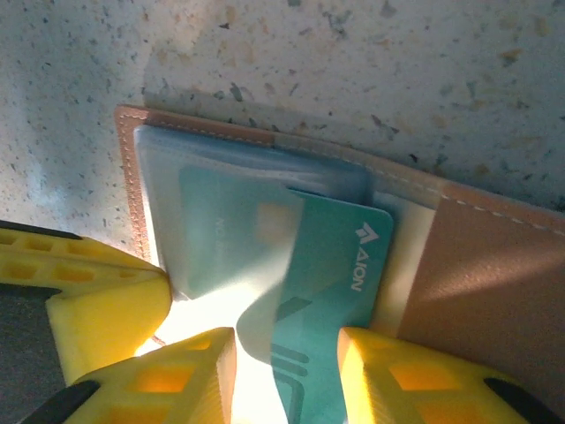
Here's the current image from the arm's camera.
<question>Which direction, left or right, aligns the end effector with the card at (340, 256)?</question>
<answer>right</answer>
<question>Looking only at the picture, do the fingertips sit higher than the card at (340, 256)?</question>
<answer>no</answer>
